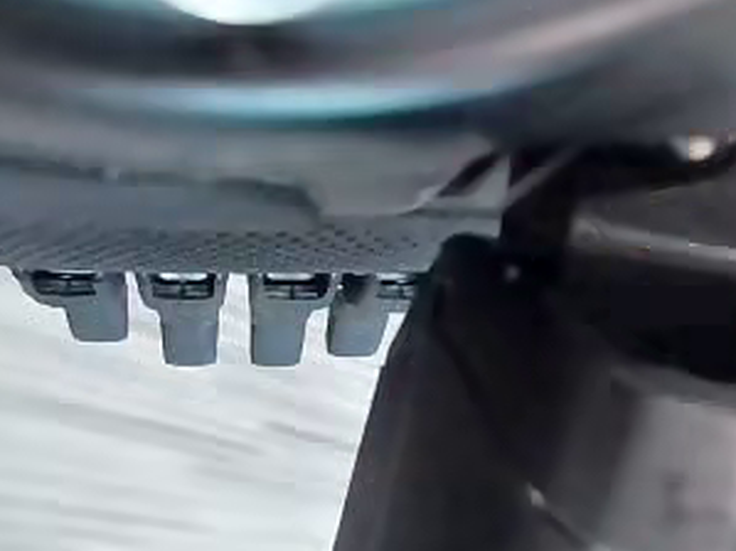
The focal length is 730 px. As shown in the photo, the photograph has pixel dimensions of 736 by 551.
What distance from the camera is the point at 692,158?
0.055 meters

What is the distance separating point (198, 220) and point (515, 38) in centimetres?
2.6

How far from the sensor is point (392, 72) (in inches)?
1.88

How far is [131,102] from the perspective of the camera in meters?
0.047

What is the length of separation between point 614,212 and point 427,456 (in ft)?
0.066

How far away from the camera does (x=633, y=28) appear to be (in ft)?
0.163

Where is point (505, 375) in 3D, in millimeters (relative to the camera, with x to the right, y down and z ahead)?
(9, 7, 49)

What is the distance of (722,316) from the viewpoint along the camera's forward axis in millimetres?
53

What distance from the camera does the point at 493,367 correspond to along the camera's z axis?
5.0 cm

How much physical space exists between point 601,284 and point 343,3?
0.024 m

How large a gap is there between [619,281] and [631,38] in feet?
0.048

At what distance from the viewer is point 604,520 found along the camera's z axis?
44 millimetres

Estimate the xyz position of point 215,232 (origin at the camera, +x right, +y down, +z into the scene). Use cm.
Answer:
(-1.3, -0.4, 6.2)

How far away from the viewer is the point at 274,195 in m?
0.056

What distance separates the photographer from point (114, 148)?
0.049 m

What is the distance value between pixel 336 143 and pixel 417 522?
1.06 inches

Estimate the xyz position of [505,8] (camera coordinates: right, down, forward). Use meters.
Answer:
(0.008, -0.015, 0.048)
